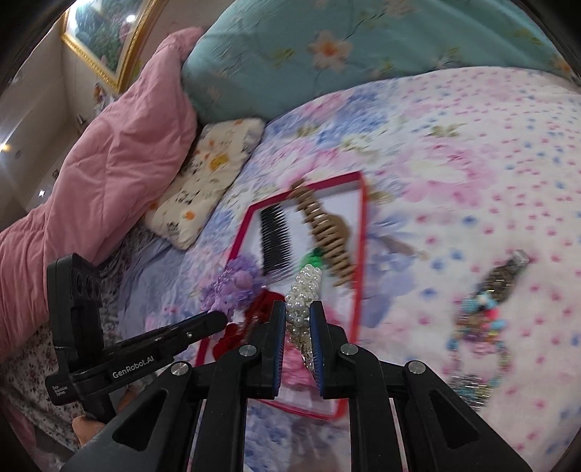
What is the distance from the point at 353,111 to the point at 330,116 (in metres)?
0.056

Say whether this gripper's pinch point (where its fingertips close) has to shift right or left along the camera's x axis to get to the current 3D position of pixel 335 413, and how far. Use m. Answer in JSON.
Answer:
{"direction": "right", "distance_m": 0.032}

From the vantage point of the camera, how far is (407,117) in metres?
0.303

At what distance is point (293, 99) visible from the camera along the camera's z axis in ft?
1.591

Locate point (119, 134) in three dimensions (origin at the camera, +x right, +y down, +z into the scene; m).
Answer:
(-0.499, -0.326, 0.423)

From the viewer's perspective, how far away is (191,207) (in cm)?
52.4

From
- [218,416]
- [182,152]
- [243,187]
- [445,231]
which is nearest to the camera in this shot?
[218,416]

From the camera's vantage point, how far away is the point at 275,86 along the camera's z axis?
1.512 ft

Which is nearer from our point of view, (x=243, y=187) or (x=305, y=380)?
(x=305, y=380)

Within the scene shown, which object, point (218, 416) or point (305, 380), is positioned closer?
point (218, 416)

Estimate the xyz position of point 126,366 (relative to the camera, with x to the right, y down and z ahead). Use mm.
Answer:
(-101, 70, 92)

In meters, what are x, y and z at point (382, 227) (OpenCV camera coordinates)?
(0.101, -0.025, 0.244)

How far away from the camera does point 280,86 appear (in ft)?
1.502

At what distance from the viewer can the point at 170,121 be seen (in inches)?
19.94

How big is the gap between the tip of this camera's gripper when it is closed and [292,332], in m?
0.014

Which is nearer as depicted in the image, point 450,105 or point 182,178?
point 450,105

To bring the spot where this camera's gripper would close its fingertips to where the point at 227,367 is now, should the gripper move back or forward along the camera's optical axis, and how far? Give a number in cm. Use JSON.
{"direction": "back", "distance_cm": 6.3}

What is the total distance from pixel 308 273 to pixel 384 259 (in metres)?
0.111

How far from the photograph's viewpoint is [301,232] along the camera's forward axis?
31.6cm

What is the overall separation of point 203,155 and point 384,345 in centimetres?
71.2

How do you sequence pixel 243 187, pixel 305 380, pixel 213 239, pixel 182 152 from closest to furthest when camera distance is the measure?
pixel 305 380 → pixel 213 239 → pixel 243 187 → pixel 182 152

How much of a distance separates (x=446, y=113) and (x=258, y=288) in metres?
0.408

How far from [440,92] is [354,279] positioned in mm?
378

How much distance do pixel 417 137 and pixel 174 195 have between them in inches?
23.80

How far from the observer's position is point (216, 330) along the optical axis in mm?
178

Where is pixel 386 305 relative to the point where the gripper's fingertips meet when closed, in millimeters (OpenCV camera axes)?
(86, 18, 67)

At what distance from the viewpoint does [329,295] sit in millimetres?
238
